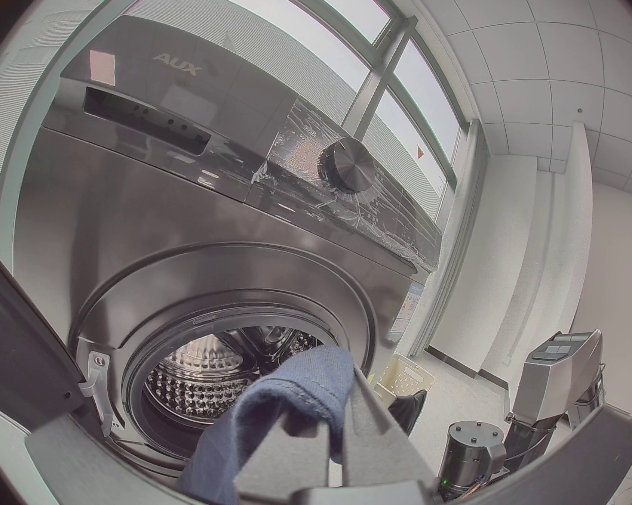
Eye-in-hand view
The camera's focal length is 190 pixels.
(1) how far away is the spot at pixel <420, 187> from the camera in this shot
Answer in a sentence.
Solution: Seen from the camera, the spot at pixel <420, 187> lies at a depth of 156.2 cm.
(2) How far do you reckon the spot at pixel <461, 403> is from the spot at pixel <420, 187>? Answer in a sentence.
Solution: The distance of the spot at pixel <461, 403> from the spot at pixel <420, 187> is about 187.4 cm.
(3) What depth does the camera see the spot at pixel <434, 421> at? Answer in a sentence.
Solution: The distance from the camera to the spot at pixel <434, 421> is 78.8 cm.
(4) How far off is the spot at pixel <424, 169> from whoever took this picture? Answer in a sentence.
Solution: In this image, the depth of the spot at pixel <424, 169> is roughly 152.2 cm.
